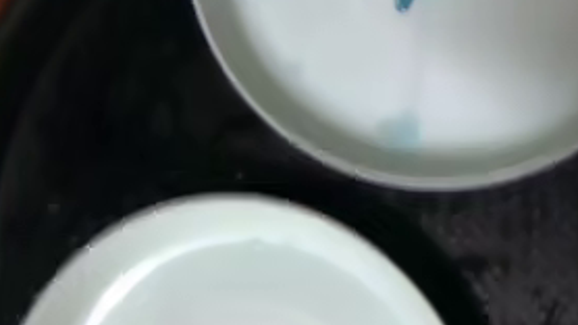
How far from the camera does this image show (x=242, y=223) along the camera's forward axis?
258mm

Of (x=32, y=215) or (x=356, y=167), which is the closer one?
(x=356, y=167)

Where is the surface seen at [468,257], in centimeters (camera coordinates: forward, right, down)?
(22.7, 6.3, 3.3)

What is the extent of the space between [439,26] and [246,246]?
0.107 m

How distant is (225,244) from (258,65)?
68 mm

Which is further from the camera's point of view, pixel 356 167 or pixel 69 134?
pixel 69 134

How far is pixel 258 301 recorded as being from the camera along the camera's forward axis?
0.253 meters

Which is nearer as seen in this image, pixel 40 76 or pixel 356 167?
pixel 356 167

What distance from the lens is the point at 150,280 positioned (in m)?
0.272

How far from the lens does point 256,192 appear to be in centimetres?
26.1

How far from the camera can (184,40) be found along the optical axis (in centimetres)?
28.0

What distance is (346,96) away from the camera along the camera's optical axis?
9.73 inches

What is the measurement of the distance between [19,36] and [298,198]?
0.442 ft

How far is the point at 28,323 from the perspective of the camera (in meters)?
0.268

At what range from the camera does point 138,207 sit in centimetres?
28.0

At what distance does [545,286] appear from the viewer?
215 millimetres

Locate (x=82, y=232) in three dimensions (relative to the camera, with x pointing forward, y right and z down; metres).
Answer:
(0.288, -0.080, 0.028)

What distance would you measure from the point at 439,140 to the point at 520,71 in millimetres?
36

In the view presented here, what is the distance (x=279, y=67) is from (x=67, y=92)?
0.312 ft

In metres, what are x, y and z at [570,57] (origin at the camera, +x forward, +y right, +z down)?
(0.213, 0.093, -0.035)

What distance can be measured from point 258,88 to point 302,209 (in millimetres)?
47
